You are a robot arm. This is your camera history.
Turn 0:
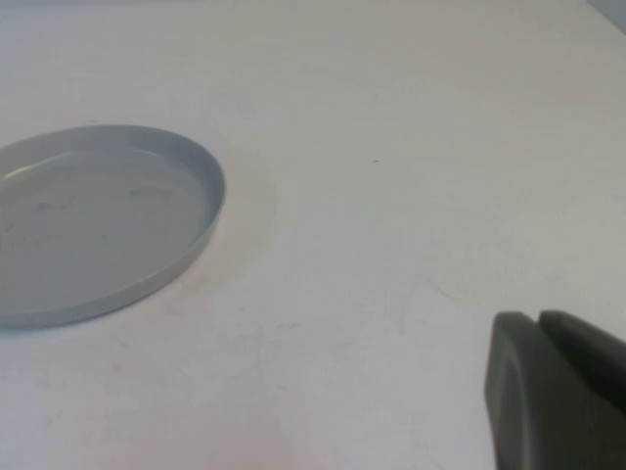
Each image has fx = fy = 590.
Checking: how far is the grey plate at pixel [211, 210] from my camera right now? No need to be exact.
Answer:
About 0.43 m from the camera.
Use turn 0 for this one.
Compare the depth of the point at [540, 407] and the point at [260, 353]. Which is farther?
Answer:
The more distant is the point at [260, 353].
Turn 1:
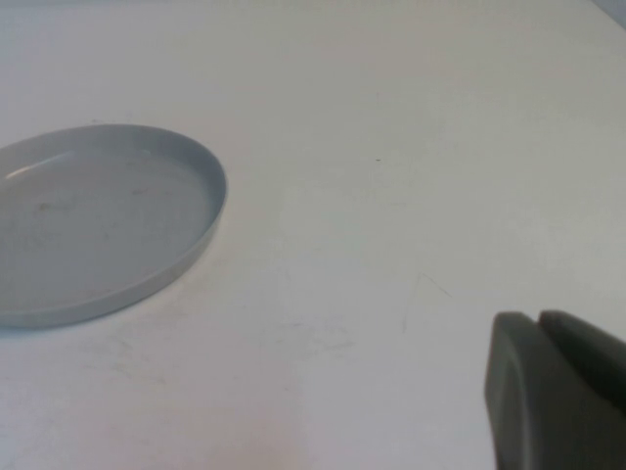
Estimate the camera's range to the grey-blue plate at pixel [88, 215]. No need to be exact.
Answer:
About 0.44 m from the camera.
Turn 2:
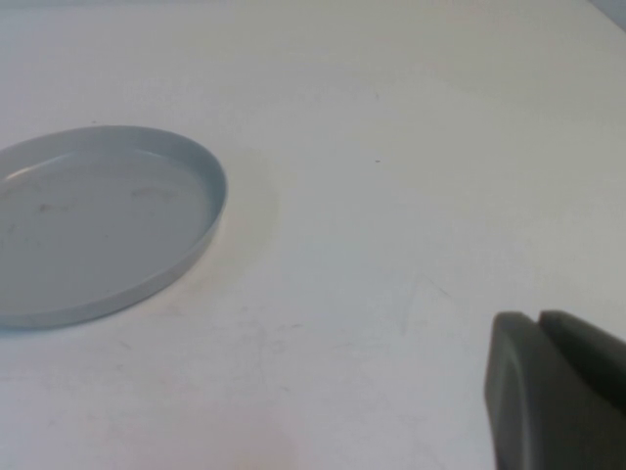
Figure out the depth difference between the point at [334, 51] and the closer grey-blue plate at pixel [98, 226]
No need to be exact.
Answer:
That's about 0.23 m.
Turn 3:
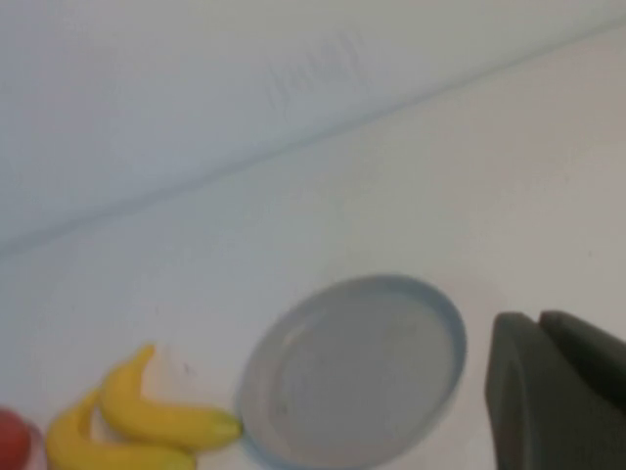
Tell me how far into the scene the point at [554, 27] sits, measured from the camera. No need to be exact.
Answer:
About 0.83 m.
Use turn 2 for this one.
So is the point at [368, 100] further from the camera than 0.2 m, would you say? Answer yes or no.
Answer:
Yes.
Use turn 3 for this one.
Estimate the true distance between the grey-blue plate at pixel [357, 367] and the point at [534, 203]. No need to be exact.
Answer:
Best guess: 0.25 m.
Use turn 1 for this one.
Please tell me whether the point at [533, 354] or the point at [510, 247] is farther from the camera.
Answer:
the point at [510, 247]
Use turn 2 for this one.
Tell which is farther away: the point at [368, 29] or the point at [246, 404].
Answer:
Looks like the point at [368, 29].
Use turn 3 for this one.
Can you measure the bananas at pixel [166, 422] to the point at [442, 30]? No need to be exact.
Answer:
Roughly 0.62 m in a straight line.
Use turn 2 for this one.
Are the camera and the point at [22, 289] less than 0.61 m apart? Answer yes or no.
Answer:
Yes.
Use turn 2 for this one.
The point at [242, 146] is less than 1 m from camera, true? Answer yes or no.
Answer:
Yes.
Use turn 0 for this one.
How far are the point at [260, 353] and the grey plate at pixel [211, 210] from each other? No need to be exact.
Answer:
Close to 0.14 m.
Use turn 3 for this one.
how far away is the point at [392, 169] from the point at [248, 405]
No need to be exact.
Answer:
Close to 0.39 m.
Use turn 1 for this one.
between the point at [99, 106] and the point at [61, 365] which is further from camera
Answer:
The point at [99, 106] is farther.
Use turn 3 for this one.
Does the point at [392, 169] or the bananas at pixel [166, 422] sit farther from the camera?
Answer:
The point at [392, 169], it's more distant.
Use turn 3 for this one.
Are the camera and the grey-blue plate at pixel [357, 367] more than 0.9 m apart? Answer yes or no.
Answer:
No.
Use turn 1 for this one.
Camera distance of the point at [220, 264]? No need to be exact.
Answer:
It's 0.40 m away.
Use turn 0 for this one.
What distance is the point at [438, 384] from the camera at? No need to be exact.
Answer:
0.32 m or so.
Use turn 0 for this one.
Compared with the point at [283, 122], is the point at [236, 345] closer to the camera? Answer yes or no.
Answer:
Yes.
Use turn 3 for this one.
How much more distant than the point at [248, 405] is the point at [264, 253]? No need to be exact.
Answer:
Close to 0.24 m.
